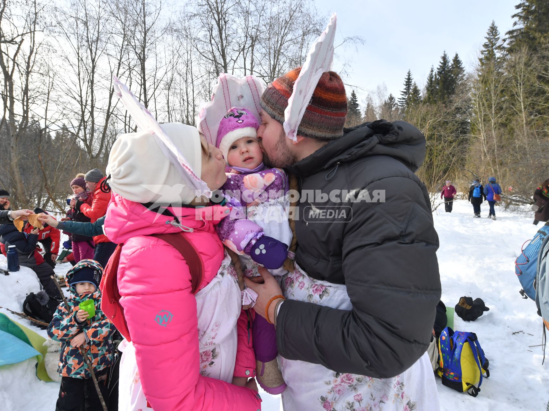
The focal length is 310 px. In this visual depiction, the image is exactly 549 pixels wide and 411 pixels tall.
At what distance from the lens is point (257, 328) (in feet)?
4.61

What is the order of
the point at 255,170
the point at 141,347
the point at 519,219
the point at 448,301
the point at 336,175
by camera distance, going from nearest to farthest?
the point at 141,347, the point at 336,175, the point at 255,170, the point at 448,301, the point at 519,219

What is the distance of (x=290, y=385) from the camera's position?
1407mm

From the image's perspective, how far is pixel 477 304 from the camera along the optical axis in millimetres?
4992

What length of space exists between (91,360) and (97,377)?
0.70 ft

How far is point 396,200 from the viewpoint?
1.03 meters

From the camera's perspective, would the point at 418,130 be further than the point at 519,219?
No

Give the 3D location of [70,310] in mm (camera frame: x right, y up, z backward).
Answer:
(-1899, -981, -2766)

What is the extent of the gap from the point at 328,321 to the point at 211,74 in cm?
1099

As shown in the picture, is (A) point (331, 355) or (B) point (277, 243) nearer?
(A) point (331, 355)

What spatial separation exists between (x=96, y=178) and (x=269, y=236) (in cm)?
614

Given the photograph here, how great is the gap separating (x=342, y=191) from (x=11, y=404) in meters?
3.81

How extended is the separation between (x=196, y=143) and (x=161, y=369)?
84 centimetres

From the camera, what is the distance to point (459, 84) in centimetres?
2934

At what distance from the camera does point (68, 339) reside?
2683 millimetres

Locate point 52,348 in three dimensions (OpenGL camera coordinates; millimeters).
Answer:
(-2627, -1698, -3514)

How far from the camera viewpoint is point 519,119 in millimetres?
21613

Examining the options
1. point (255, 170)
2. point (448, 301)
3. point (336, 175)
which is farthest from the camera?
point (448, 301)

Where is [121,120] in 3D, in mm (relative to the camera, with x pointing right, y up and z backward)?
(-7370, 4107, -14387)

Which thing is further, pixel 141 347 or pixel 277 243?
pixel 277 243

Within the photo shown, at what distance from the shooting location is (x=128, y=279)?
40.8 inches

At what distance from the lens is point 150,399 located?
3.38ft

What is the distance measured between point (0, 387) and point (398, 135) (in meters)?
4.06
